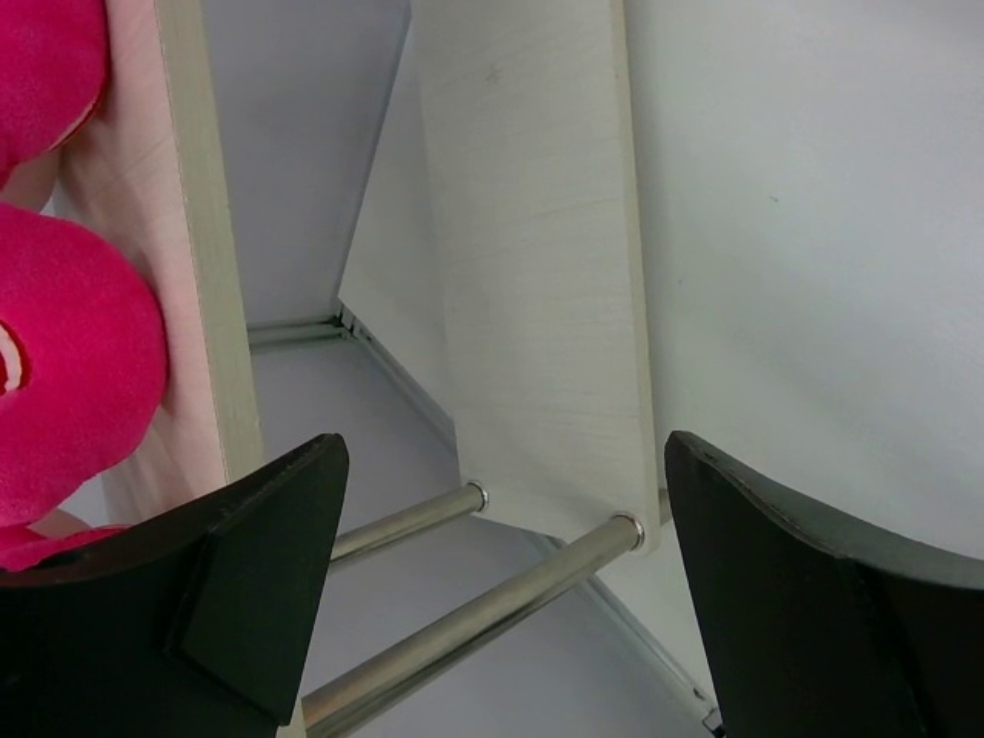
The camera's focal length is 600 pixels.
Input: How far from the tips of my gripper is the striped plush doll at 83,357? Round it.
Output: ~6 inches
